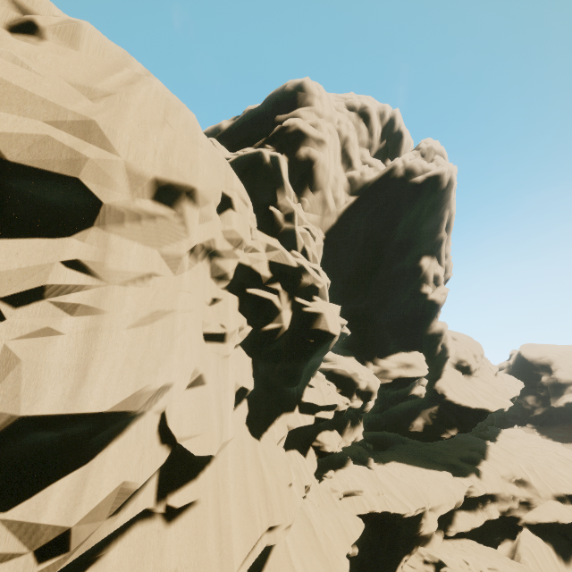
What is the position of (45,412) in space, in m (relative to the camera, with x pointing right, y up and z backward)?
(-3.51, -1.84, -4.16)

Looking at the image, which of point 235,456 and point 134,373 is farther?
point 235,456

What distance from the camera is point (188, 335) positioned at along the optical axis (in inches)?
310

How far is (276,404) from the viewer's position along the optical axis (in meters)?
14.5

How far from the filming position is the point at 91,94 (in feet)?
19.1

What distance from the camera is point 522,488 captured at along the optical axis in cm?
2773

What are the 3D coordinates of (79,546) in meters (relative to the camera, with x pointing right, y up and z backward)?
(-3.45, -4.35, -4.77)

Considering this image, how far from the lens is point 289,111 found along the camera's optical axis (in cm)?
2408

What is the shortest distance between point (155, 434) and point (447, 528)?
28.3 meters

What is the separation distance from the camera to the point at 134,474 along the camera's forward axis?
541 cm

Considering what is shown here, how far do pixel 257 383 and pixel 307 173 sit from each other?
15483 mm

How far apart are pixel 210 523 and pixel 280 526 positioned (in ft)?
10.6

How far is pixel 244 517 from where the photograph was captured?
8.49m

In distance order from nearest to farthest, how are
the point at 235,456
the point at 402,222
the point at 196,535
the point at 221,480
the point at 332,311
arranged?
1. the point at 196,535
2. the point at 221,480
3. the point at 235,456
4. the point at 332,311
5. the point at 402,222

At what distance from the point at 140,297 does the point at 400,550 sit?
25.7m

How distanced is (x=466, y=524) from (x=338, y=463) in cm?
1220

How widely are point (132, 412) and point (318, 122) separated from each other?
2356cm

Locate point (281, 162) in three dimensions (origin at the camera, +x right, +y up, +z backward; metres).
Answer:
(-0.25, 6.31, -14.59)

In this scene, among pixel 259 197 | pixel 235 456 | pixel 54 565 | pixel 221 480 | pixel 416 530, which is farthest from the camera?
pixel 416 530

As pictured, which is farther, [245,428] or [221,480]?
[245,428]

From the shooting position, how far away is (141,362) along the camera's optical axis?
18.6 feet

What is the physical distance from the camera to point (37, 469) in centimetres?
462

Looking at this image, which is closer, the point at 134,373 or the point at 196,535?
the point at 134,373
